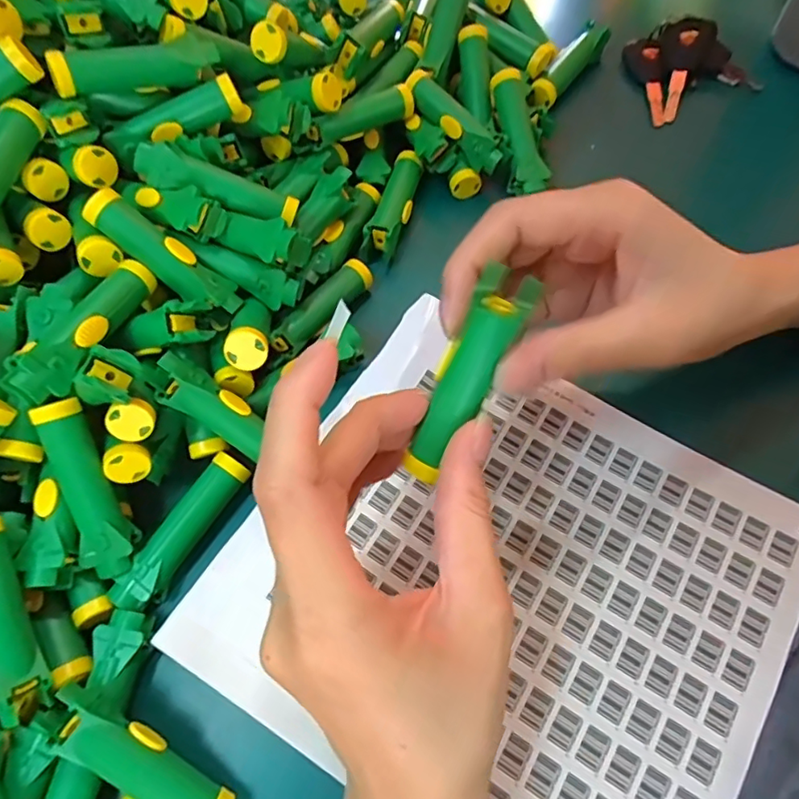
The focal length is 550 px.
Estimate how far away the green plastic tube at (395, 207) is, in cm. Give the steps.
Edge pixels: (414, 152), (367, 261)
Actual span: about 7.5 cm
Span in the image = sqrt((414 - 367)^2 + (261 - 152)^2) = 119 px
Depth = focal length * actual span / span in the image = 550 * 7.5 / 119 = 34.7 cm
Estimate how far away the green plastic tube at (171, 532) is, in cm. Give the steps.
Edge pixels: (235, 459), (123, 608)
Actual span: about 9.0 cm
Span in the image = sqrt((235 - 123)^2 + (608 - 459)^2) = 186 px
Depth = focal length * actual span / span in the image = 550 * 9.0 / 186 = 26.6 cm
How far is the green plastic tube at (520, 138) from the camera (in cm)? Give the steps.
Edge pixels: (506, 67), (532, 193)
Actual span: about 8.1 cm
Span in the image = sqrt((532 - 506)^2 + (193 - 67)^2) = 129 px
Depth = focal length * actual span / span in the image = 550 * 8.1 / 129 = 34.5 cm
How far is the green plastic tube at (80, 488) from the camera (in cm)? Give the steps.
Edge pixels: (56, 401), (118, 577)
Actual span: about 8.4 cm
Span in the image = sqrt((118 - 56)^2 + (577 - 401)^2) = 187 px
Depth = focal length * actual span / span in the image = 550 * 8.4 / 187 = 24.7 cm
